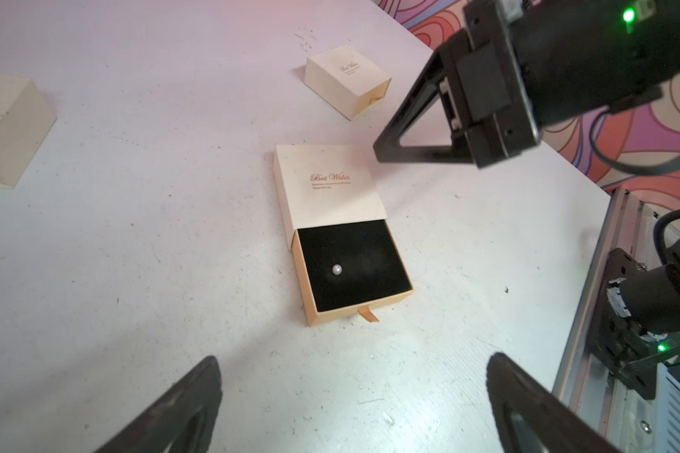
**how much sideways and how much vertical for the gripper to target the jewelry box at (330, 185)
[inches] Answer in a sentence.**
To line the gripper up with the jewelry box at (330, 185), it should move 0.7 in to the left and 0.1 in up.

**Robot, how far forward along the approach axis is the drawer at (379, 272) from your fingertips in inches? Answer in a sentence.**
For the fingertips to be even with the drawer at (379, 272), the arm must advance 4.9 in.

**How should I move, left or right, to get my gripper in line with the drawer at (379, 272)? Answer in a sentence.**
To bring the tool in line with the drawer at (379, 272), nudge it right.

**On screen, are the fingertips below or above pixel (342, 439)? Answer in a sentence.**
The fingertips appear above pixel (342, 439) in the photo.

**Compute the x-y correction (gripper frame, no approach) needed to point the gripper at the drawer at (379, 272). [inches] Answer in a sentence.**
It's 1.0 in to the right and 2.1 in down in the gripper's frame.

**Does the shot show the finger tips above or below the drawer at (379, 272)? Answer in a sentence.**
In the shot, the finger tips are below the drawer at (379, 272).

